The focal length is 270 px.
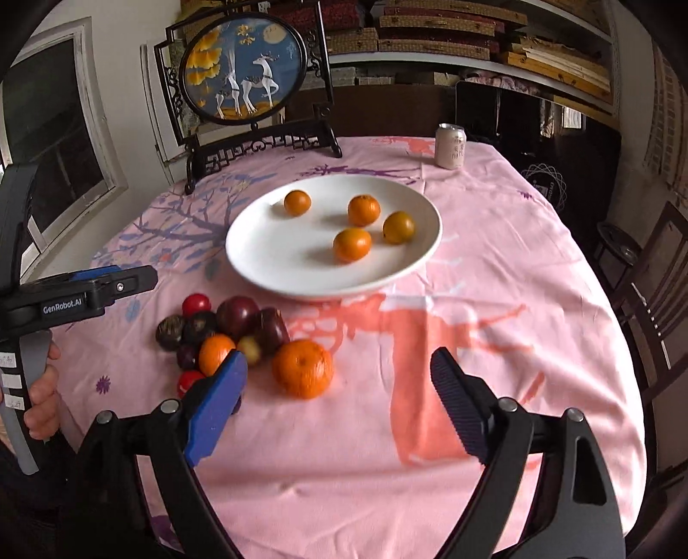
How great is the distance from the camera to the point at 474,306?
230mm

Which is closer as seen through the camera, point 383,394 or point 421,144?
point 383,394

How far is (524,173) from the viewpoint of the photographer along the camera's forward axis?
0.959 m

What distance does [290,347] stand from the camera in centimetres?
18.5

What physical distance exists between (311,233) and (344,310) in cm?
13.0

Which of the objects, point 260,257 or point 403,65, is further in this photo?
point 403,65

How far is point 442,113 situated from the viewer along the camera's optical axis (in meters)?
0.976

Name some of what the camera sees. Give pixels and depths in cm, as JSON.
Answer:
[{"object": "pale drink can", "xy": [449, 145], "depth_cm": 44.9}, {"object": "black stand", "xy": [244, 71], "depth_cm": 44.5}, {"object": "white plate", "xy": [267, 267], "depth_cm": 29.3}]

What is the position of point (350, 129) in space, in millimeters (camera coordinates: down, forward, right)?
(-750, 1157, 47)

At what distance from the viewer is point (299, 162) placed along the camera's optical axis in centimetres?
57.0

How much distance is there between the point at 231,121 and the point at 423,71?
105.3 centimetres

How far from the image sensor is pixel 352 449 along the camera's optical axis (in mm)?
156

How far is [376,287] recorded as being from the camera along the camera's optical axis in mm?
218

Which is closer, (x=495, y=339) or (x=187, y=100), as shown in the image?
(x=495, y=339)

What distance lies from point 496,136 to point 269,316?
1267 mm

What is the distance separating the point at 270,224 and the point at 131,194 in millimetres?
1316

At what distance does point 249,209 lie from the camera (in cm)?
34.6

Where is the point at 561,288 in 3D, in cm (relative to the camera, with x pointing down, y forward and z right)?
(0.8, 22.0, 24.8)
